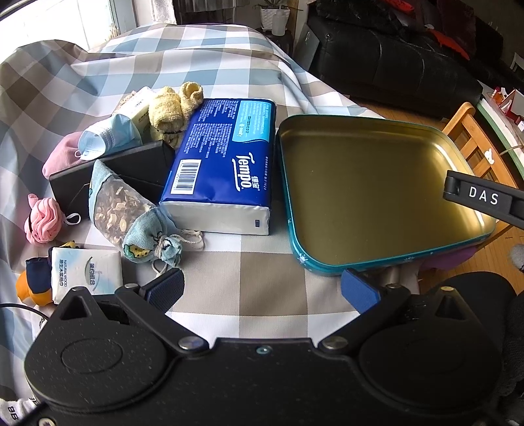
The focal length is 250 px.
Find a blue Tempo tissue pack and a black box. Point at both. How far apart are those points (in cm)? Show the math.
Blue Tempo tissue pack: at (223, 164), depth ≈ 21.3 cm
Black box: at (131, 174), depth ≈ 23.4 cm
Offset across the image ≈ 10.7 cm
Depth offset = 23.4 - 21.3 = 2.1 cm
Straight-line distance = √(offset across the image² + depth offset²) = √(10.7² + 2.1²) = 10.9 cm
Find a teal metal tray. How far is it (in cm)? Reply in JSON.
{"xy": [377, 183], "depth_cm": 28.4}
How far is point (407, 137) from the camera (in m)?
0.331
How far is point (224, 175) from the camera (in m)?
0.206
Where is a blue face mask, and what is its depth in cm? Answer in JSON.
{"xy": [105, 138], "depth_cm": 20.1}
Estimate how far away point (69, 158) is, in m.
0.240
